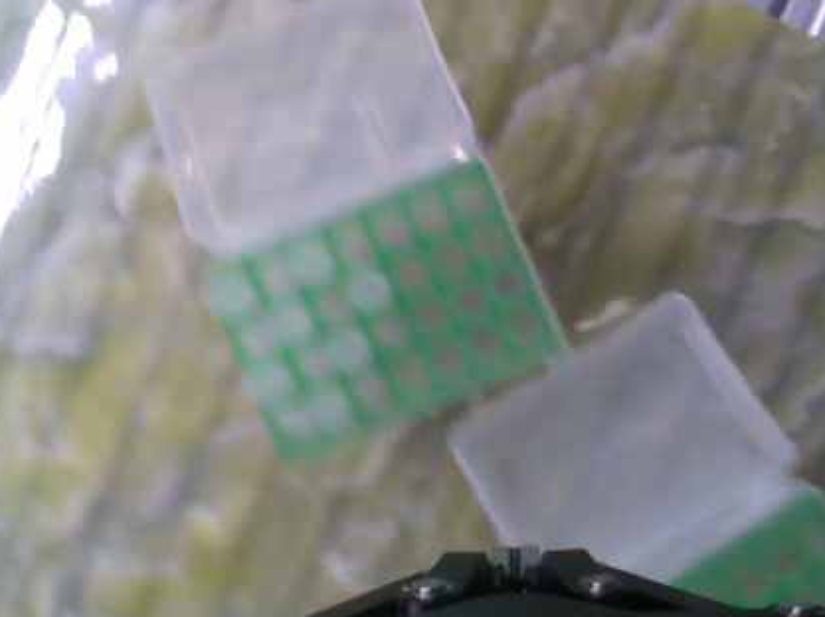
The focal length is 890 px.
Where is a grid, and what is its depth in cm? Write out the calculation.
Position in the image: (382, 313)
Opposite edges: (245, 370), (525, 256)
Apparent span = √((525 − 245)² + (370 − 256)²) = 302 px
True span ≈ 11.8 cm
Distance from the camera = focal length × true span / apparent span = 890 × 11.8 / 302 = 34.8 cm
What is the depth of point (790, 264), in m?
0.49
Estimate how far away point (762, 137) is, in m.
0.49
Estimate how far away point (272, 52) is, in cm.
48.4
